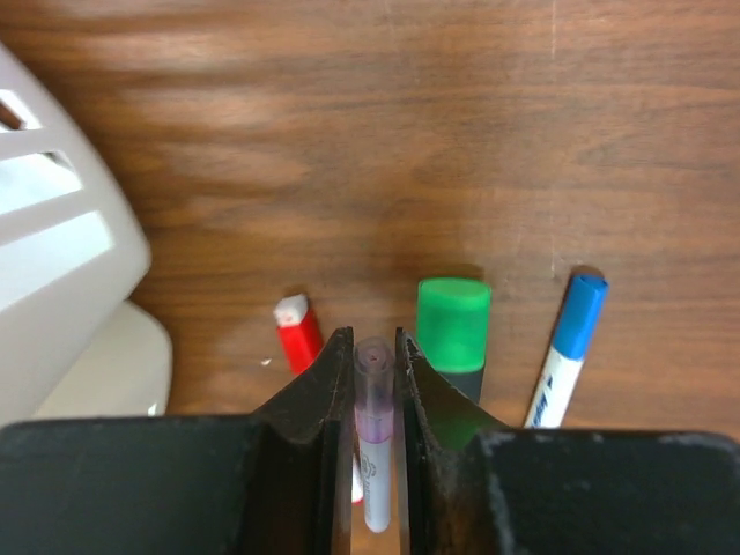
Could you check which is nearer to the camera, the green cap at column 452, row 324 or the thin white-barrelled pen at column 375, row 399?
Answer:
The thin white-barrelled pen.
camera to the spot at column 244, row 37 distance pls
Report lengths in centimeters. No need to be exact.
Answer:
About 15 centimeters.
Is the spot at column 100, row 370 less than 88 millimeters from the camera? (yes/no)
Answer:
No.
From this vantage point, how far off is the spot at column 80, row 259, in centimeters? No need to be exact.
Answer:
About 14 centimeters.
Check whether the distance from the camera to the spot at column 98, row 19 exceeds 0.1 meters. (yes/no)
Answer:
Yes.
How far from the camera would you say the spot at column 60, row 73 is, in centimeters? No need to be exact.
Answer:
About 16 centimeters.
